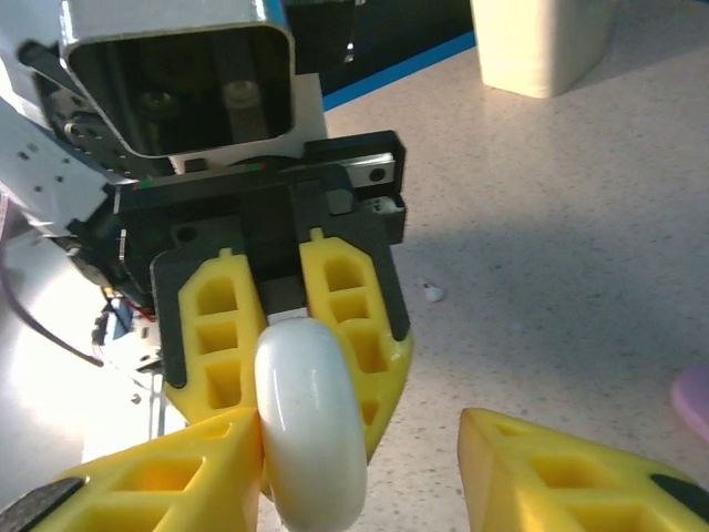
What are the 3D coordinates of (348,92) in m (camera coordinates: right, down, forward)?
(-0.012, -0.286, 0.697)

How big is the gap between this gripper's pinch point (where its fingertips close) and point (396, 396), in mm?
22

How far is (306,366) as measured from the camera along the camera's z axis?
9.1 cm

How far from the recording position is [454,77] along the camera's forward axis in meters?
0.62

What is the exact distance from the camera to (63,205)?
1.265 feet

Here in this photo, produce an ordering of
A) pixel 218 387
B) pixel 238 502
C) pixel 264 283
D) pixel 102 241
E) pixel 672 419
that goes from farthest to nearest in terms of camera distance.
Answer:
pixel 102 241, pixel 672 419, pixel 264 283, pixel 218 387, pixel 238 502

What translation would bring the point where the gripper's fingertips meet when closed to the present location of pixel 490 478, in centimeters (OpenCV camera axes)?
(2.1, 0.1, -2.0)

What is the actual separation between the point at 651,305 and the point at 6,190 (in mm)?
525

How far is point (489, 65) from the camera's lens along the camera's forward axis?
557mm

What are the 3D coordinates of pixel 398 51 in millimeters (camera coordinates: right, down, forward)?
(69, -358, 706)

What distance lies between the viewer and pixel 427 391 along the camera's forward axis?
1.149 feet

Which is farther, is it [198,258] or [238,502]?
[198,258]

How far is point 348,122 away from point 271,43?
1.884 ft

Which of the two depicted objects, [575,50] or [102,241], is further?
[575,50]

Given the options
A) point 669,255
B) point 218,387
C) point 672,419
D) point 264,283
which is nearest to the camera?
point 218,387

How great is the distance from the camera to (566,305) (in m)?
0.36

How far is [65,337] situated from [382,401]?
57.1 centimetres

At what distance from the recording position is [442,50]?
2.240ft

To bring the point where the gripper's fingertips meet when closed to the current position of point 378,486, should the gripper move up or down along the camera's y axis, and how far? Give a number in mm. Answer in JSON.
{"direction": "down", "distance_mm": 124}

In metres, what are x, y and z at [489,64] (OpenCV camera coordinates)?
(0.171, -0.265, 0.555)

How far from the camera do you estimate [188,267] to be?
0.12 meters

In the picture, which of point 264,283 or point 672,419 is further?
point 672,419

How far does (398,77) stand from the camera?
67.6 centimetres

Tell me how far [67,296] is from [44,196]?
274 millimetres

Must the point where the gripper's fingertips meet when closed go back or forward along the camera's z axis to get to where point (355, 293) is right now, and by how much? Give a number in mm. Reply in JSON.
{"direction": "forward", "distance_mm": 27}

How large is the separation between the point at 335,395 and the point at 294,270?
0.08 m

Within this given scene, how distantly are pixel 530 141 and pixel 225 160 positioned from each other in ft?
1.44
